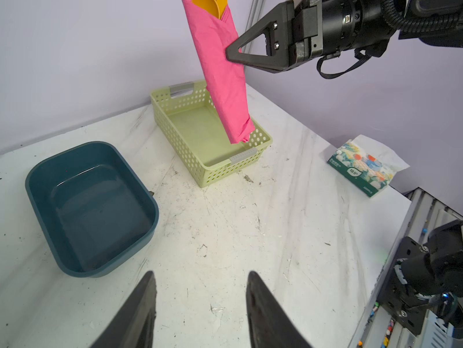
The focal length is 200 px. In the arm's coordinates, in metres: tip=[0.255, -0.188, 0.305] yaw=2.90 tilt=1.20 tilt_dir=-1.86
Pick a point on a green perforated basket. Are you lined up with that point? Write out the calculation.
Green perforated basket: pixel (216, 172)
Going straight down, the gripper lands at: (177, 336)
Gap right in the image ~ 0.064 m
Gap up in the image ~ 0.268 m
Image right, in the arm's axes = (cos(yaw), sin(yaw)) = (cos(2.90), sin(2.90)) = (-0.971, 0.239)
Image up, in the arm's axes = (-sin(yaw), cos(yaw)) = (-0.239, -0.971)
Move = gap right * image right + gap up * image up = 0.064 * (-0.971, 0.239) + 0.268 * (-0.239, -0.971) = (-0.126, -0.245) m
New position = tip + move = (0.255, -0.188) + (-0.126, -0.245) = (0.129, -0.433) m
Distance to move = sqrt((-0.126)**2 + (-0.245)**2) = 0.276 m
Lined up (within 0.02 m)? 0.276 >= 0.02, so no
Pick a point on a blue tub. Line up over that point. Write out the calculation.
Blue tub: pixel (98, 211)
Going straight down, the gripper lands at: (177, 336)
Gap right in the image ~ -0.174 m
Gap up in the image ~ 0.186 m
Image right, in the arm's axes = (cos(yaw), sin(yaw)) = (cos(2.90), sin(2.90)) = (-0.971, 0.239)
Image up, in the arm's axes = (-sin(yaw), cos(yaw)) = (-0.239, -0.971)
Move = gap right * image right + gap up * image up = -0.174 * (-0.971, 0.239) + 0.186 * (-0.239, -0.971) = (0.124, -0.222) m
New position = tip + move = (0.255, -0.188) + (0.124, -0.222) = (0.379, -0.410) m
Distance to move = sqrt(0.124**2 + (-0.222)**2) = 0.254 m
Lined up before the move (within 0.02 m)? 0.254 >= 0.02, so no
